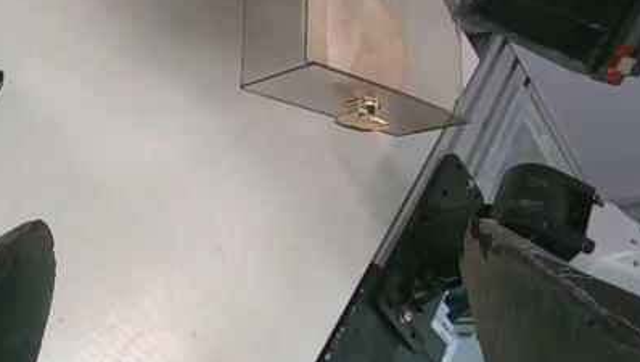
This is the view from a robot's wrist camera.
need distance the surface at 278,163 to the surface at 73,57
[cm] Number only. 18.3
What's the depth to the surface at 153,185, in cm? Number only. 46.0
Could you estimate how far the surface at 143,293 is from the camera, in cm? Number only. 44.3
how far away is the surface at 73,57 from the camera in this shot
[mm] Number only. 431
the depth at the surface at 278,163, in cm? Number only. 54.6
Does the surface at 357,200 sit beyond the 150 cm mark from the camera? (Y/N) N
